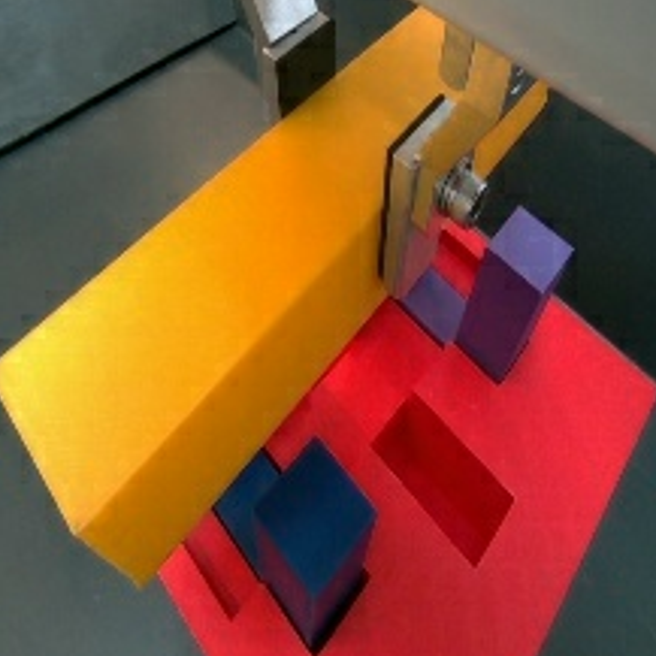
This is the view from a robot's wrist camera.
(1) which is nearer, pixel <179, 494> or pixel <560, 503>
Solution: Pixel <179, 494>
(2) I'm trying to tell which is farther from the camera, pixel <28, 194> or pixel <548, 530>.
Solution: Pixel <28, 194>
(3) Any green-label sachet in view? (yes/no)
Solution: No
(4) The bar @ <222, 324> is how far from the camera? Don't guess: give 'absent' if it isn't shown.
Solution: 10.1 centimeters
